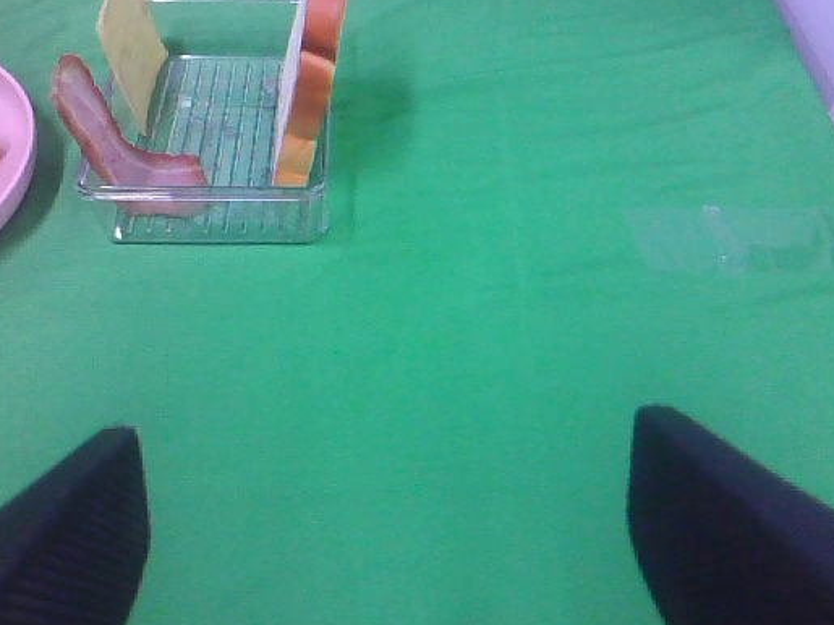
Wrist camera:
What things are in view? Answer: A wire rack holding a bacon strip and bread-like slices, part of a pink round dish, a green surface with a clear patch on it, and two dark gripper fingers.
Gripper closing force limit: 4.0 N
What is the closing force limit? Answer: The gripper closing force limit is 4.0 N.
L/R offset to the bacon strip at (102, 122) from the tips? Report lengths in mm. Answer: Close to 144 mm left.
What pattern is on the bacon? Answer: It has lengthwise streaks of reddish-pink and paler colour.
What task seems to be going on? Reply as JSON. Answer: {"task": "handling food items at a rack"}
